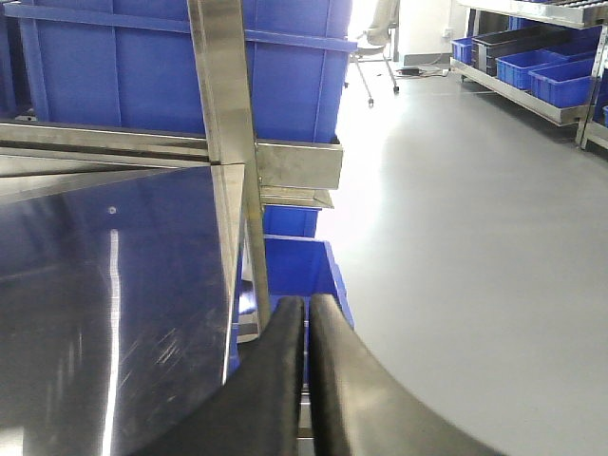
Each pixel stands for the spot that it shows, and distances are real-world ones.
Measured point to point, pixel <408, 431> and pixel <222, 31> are 23.0 inches apart.
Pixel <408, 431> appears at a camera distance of 2.5 inches.
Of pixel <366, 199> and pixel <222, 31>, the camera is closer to pixel <222, 31>.
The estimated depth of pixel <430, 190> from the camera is 93.6 inches.
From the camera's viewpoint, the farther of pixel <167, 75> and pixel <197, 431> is pixel <167, 75>.
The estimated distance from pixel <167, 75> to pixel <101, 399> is 20.1 inches.
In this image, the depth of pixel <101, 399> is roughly 11.6 inches.
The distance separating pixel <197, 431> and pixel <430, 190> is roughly 94.8 inches.
